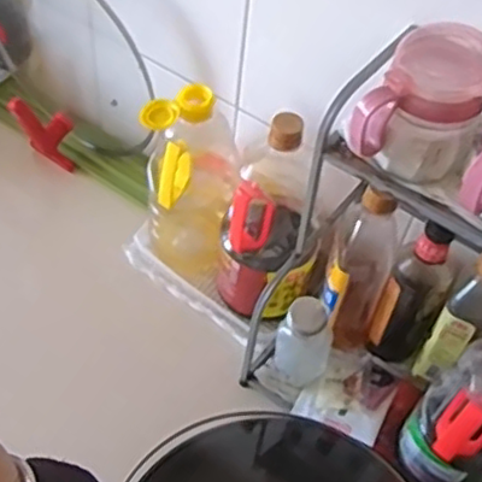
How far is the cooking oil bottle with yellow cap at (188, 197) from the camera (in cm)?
93.2
